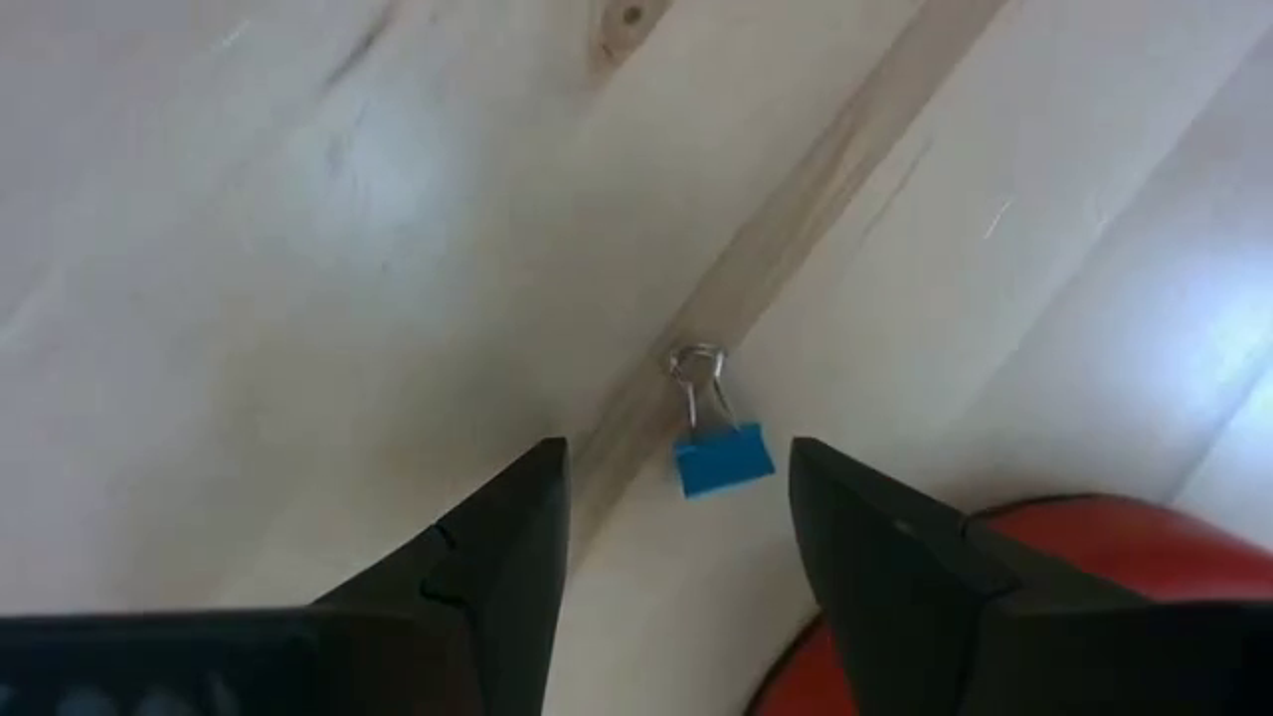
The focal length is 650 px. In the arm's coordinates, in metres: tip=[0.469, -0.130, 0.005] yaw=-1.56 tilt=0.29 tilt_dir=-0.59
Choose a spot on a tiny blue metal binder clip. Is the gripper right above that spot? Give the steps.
Tiny blue metal binder clip: at (721, 456)
Going straight down, the gripper lands at: (691, 458)
Offset right in the image: about 0.006 m
Offset up in the image: about 0.000 m
Image right, in the arm's axes = (cos(yaw), sin(yaw)) = (cos(-1.56), sin(-1.56)) = (0.011, -1.000)
Image up, in the arm's axes = (-sin(yaw), cos(yaw)) = (1.000, 0.011)
Move = offset right * image right + offset up * image up = 0.006 * (0.011, -1.000) + 0.000 * (1.000, 0.011) = (0.000, -0.006) m
Target = tip + move = (0.469, -0.130) + (0.000, -0.006) = (0.469, -0.136) m
Distance to move = sqrt(0.000^2 + (-0.006)^2) = 0.006 m
Lined up (within 0.02 m)? 0.006 < 0.02, so yes
